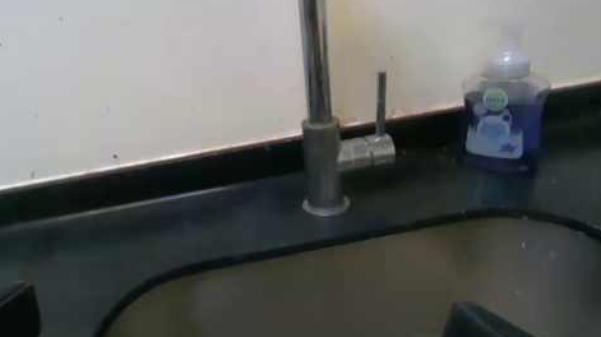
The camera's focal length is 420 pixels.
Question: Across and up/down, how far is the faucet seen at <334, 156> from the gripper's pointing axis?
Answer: Right: 90 millimeters, then down: 116 millimeters

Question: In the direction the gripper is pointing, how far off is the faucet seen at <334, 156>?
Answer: 313 millimeters

